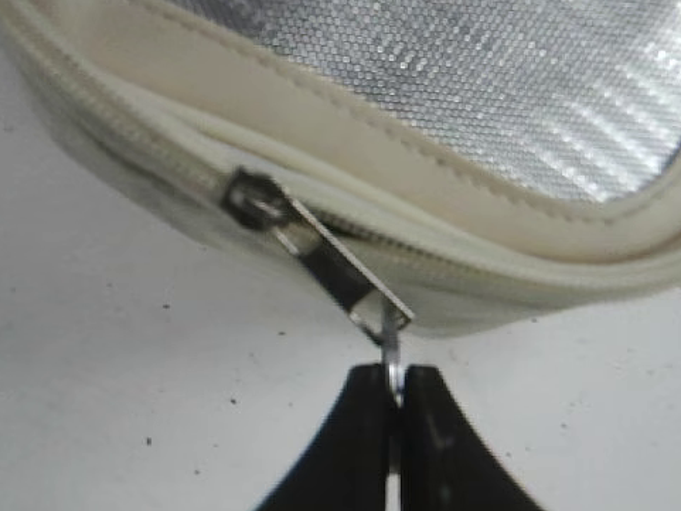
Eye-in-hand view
- the surface at x=252, y=203 or the surface at x=27, y=218 in front: the surface at x=252, y=203
- the cream zipper track at pixel x=138, y=149 vs the surface at x=156, y=425 closest: the cream zipper track at pixel x=138, y=149
- d(the surface at x=57, y=324, the silver slider at pixel x=258, y=197): 6.0 inches
- front-most of the surface at x=57, y=324, the silver slider at pixel x=258, y=197: the silver slider at pixel x=258, y=197
- the surface at x=365, y=132 distance to camera: 4.3 inches
- the surface at x=425, y=221 depth from viewpoint: 4.3 inches
